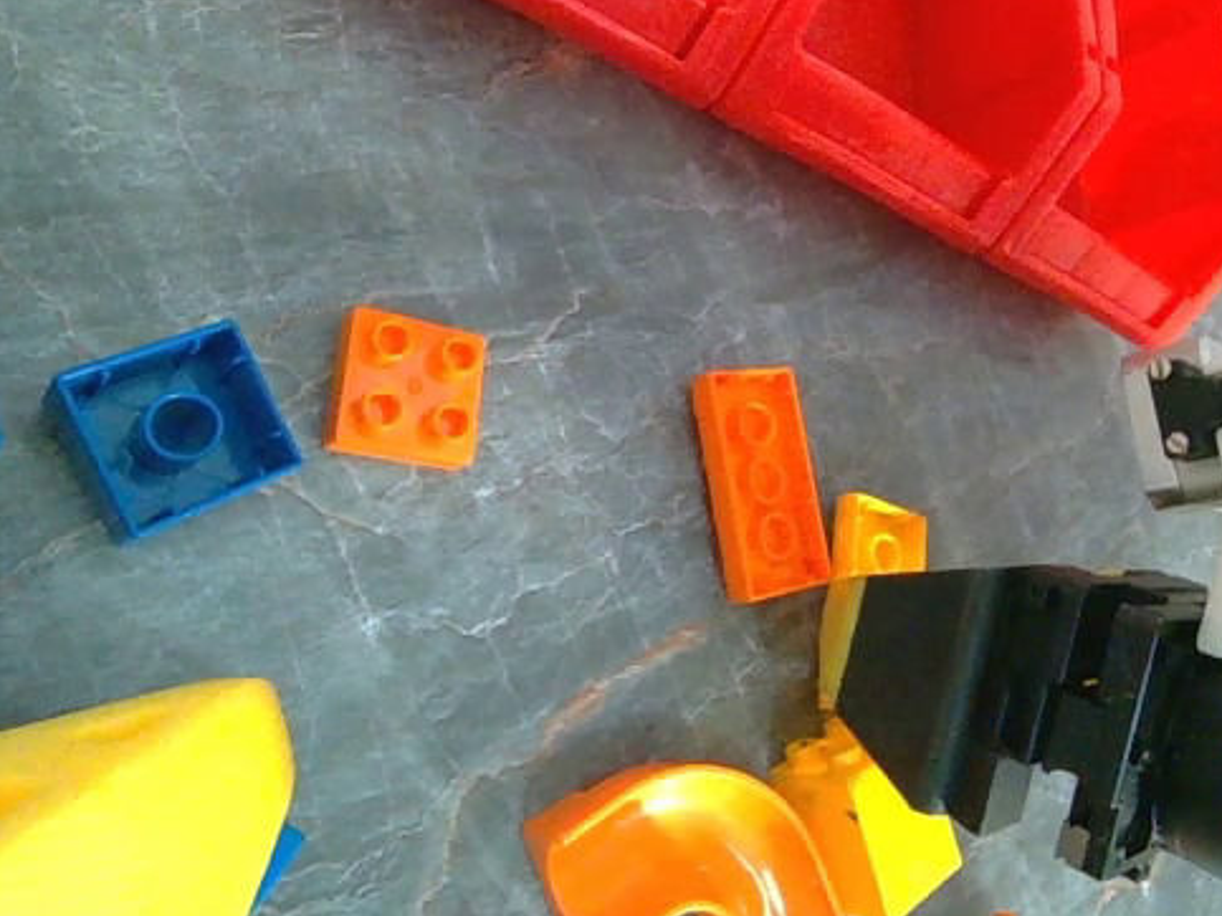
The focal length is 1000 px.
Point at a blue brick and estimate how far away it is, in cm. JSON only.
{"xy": [173, 426], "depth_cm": 18.6}
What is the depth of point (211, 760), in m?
0.085
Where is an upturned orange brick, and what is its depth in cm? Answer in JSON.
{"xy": [762, 482], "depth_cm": 28.7}
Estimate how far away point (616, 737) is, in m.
0.247
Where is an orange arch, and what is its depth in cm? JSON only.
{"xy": [679, 874], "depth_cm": 23.5}
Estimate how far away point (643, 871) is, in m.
0.230
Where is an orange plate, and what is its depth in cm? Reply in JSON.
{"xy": [408, 388], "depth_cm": 22.4}
